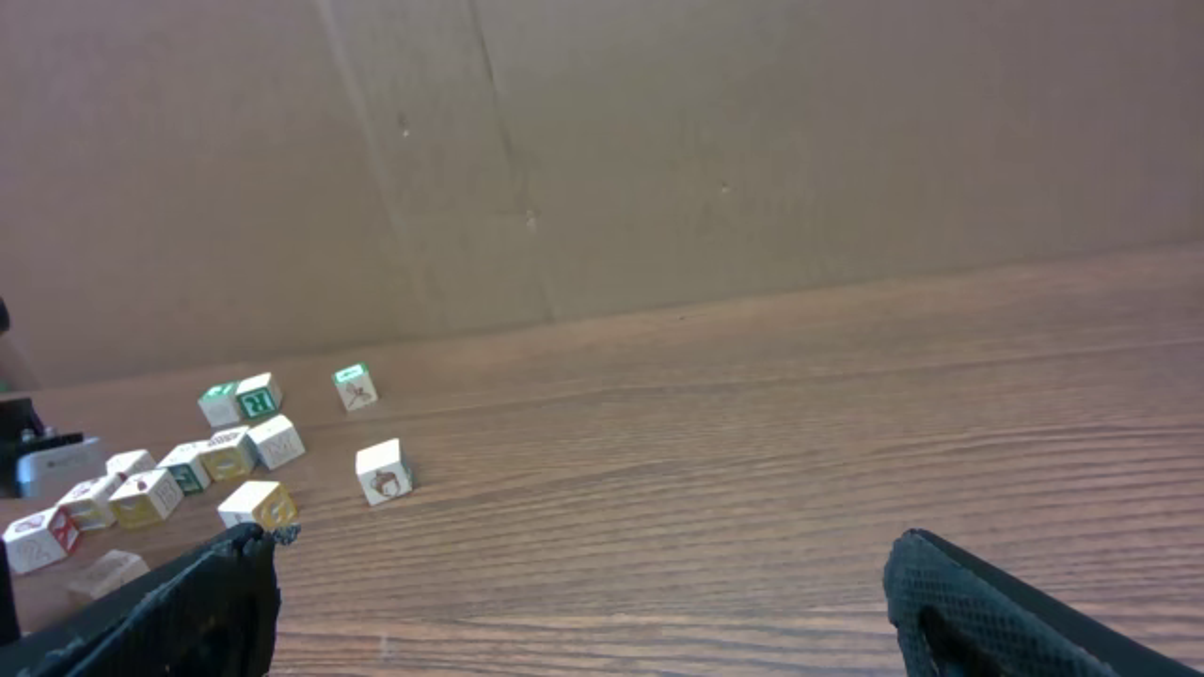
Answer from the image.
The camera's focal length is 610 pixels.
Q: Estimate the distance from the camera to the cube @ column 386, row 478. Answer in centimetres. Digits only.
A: 42.1
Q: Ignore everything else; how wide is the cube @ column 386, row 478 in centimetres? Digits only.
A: 3.3
